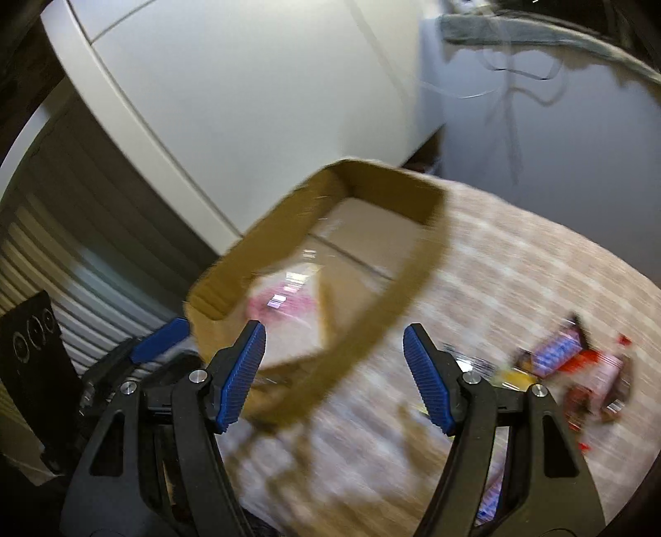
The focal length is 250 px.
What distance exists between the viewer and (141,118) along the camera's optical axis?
0.198 metres

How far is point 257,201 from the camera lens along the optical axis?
0.364m

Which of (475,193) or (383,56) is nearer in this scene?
(475,193)

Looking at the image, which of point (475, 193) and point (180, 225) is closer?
point (475, 193)

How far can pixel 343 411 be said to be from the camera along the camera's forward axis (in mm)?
189

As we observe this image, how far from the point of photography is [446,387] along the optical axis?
67 mm

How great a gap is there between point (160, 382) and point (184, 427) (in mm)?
85

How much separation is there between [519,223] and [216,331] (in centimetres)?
36.4

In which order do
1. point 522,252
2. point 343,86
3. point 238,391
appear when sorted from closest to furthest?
point 238,391 < point 522,252 < point 343,86

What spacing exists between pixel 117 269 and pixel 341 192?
422 millimetres

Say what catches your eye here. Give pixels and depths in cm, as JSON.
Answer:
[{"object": "box", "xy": [397, 306], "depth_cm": 21.4}]

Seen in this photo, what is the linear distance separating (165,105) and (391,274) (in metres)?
0.325

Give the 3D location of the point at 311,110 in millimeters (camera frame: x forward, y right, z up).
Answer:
(352, -32, 237)

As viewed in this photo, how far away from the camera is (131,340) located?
15.5 centimetres

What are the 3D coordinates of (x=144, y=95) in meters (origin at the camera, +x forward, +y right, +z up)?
(0.187, -0.217, 0.193)

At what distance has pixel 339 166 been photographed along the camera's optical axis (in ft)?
1.001

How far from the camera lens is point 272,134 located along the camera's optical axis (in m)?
0.330

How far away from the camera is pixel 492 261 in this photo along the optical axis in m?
0.215
